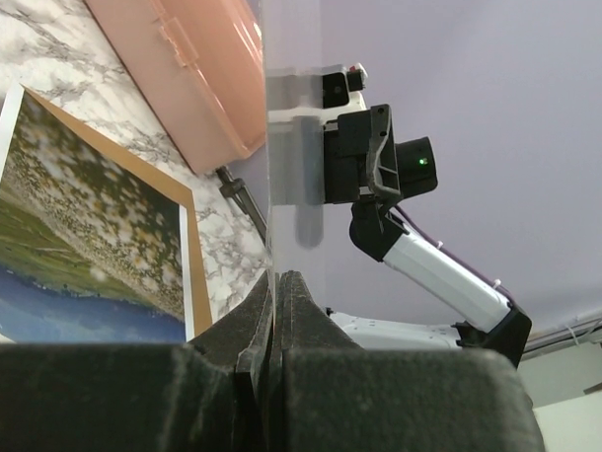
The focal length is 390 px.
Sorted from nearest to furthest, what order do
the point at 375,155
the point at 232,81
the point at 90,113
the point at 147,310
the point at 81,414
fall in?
the point at 81,414
the point at 375,155
the point at 147,310
the point at 90,113
the point at 232,81

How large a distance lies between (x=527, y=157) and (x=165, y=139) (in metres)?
0.697

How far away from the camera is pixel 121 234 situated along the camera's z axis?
485 mm

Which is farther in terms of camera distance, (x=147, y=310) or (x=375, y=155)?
(x=147, y=310)

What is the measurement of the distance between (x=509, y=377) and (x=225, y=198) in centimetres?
80.4

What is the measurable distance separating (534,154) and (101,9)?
0.828m

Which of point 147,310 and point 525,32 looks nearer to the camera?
point 147,310

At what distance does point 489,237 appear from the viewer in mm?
808

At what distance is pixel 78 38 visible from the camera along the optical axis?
0.581 metres

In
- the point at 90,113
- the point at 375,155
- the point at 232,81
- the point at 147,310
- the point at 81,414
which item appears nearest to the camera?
the point at 81,414

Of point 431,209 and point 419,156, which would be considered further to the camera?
point 431,209

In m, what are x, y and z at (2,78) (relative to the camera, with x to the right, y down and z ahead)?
(-0.331, -0.163, 0.425)

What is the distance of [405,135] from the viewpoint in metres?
0.819

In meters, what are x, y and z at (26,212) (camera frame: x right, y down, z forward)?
(-0.263, -0.013, 0.364)

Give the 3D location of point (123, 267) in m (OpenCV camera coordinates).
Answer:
(-0.215, 0.051, 0.465)

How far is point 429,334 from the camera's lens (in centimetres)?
55.4

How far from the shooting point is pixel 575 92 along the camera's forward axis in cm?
72.4

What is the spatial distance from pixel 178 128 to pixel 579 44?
75.1 cm

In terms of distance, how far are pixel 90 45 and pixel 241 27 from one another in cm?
23.8

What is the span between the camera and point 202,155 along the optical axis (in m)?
0.707

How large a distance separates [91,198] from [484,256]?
738 millimetres

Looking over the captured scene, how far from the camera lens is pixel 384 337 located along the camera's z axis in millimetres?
551

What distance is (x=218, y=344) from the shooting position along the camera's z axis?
7.7cm
